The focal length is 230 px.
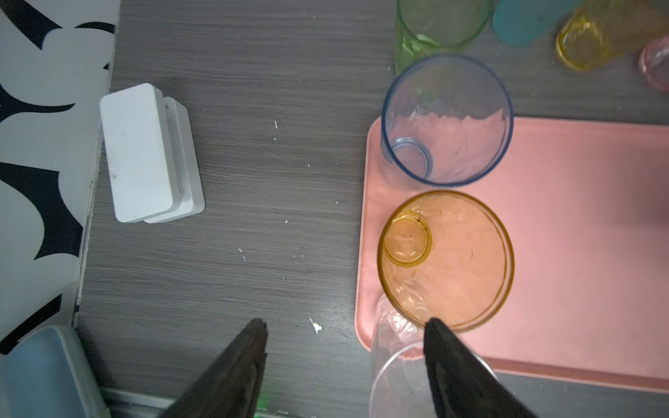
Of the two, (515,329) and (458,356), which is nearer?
(458,356)

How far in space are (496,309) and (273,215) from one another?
24.7 cm

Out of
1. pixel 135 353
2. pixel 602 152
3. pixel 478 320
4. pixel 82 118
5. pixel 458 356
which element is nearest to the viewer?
pixel 458 356

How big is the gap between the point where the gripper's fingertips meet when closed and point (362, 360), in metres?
0.23

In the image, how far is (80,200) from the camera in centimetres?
36.6

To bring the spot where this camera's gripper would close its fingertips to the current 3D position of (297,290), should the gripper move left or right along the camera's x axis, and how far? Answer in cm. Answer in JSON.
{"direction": "left", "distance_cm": 5.7}

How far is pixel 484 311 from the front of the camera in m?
0.15

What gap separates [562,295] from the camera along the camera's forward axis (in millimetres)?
272

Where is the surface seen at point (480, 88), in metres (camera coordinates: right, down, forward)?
(0.095, -0.072, 0.162)

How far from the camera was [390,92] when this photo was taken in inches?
6.21

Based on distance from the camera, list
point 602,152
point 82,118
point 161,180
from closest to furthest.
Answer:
1. point 161,180
2. point 602,152
3. point 82,118

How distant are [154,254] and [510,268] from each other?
391mm

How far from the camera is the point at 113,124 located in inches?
10.40

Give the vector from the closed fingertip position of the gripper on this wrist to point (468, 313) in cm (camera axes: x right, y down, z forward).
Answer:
(8.3, 1.9, 6.0)

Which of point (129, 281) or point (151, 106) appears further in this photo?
point (129, 281)

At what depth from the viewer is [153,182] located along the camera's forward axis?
0.838 feet

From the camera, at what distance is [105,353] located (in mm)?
304

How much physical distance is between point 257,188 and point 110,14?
394mm

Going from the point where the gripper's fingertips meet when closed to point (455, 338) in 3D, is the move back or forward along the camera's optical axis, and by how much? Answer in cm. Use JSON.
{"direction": "back", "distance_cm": 2.1}

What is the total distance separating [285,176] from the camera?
11.97 inches

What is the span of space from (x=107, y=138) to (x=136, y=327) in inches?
8.82

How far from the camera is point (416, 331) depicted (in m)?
0.18

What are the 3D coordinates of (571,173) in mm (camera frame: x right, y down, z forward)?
(274, -28, 280)

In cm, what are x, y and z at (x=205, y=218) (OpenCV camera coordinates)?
(-18.2, 2.4, 30.8)

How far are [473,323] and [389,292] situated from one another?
5.4cm

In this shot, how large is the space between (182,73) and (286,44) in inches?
5.89
